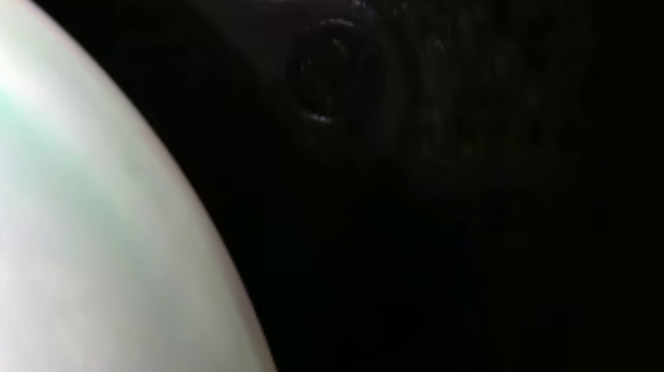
From where the picture was taken, the dark tray seen at x=615, y=207 is about 98 mm away.
From the viewpoint of this photo, point x=62, y=249 is 103 mm away.
From where the picture was taken, point x=627, y=74 is about 100 mm away.
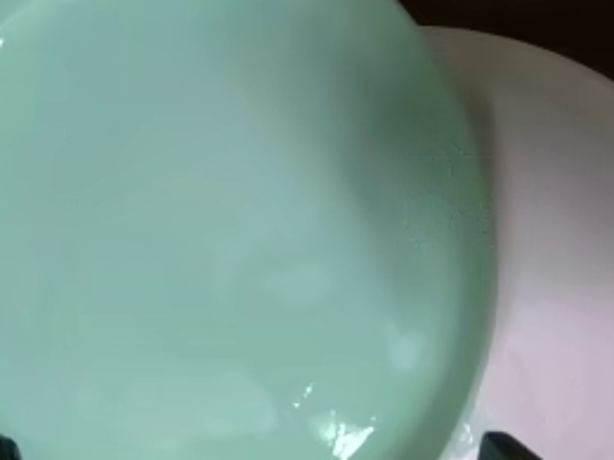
From where the picture was taken, point x=482, y=395 is about 221 mm away.
From the viewpoint of this photo, point x=525, y=196 is 201 mm away.
From where the picture was taken, point x=154, y=31 is about 201 mm away.
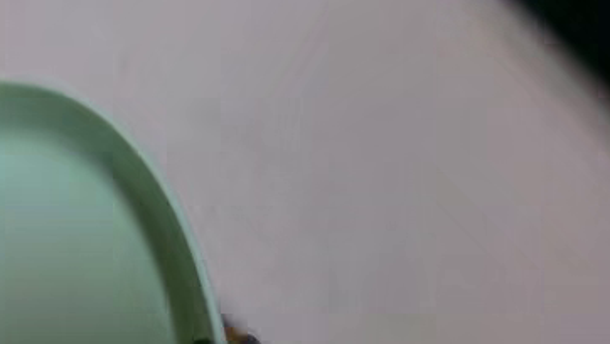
From where the picture was taken, point x=449, y=285 is about 507 mm away.
From the viewpoint of this photo, point x=524, y=88 is 459 mm away.
From where the picture was taken, point x=400, y=64 is about 461 mm away.
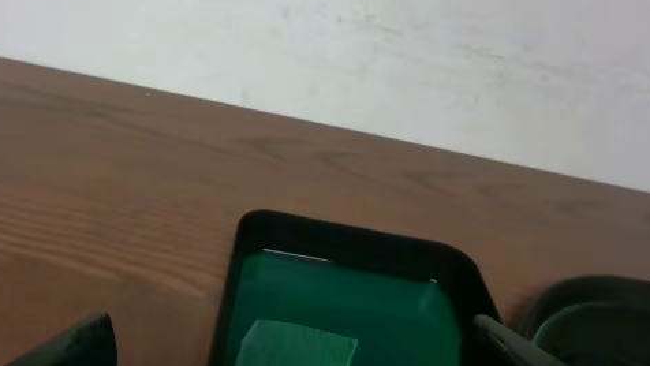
From where the picture was taken, the green tray seen at x=389, y=331 is about 325 mm away.
From the viewpoint of this photo, point x=404, y=36 is 564 mm away.
From where the picture was taken, point x=249, y=78 is about 586 mm away.
